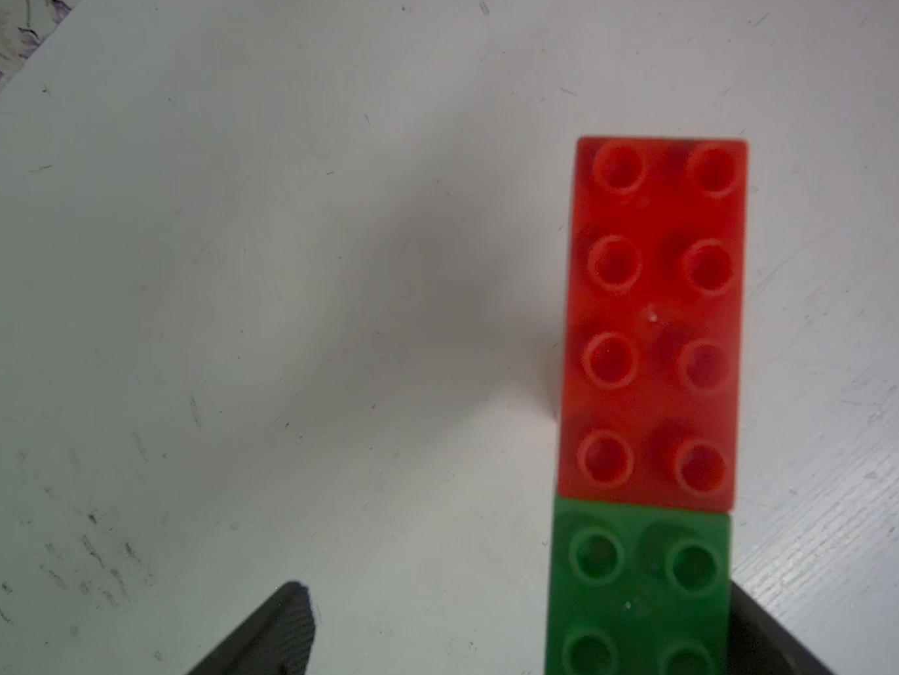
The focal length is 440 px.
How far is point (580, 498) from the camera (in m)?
0.077
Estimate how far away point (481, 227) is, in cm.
22.4
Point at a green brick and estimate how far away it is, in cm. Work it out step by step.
Position in the image: (640, 562)
Edges: (550, 596), (728, 608)
Size in pixels = √((728 - 550)² + (608 - 596)²) = 178 px
Actual size ≈ 2.9 cm
Distance from the camera = focal length × actual size / size in pixels = 440 × 2.9 / 178 = 7.2 cm
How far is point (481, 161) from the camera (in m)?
0.226
